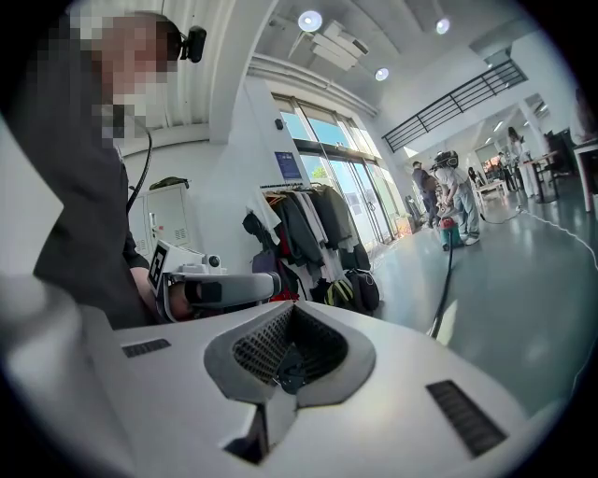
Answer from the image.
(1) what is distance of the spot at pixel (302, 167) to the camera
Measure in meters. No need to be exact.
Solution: 2.02 m.
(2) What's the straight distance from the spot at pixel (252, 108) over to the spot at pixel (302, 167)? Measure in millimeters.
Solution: 1382 mm.
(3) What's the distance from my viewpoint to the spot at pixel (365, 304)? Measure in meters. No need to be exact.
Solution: 1.22 m.
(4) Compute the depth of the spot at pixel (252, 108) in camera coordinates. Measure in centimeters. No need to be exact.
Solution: 185 cm.
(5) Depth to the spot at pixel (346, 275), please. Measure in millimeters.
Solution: 1385 mm.
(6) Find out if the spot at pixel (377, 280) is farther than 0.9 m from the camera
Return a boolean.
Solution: True
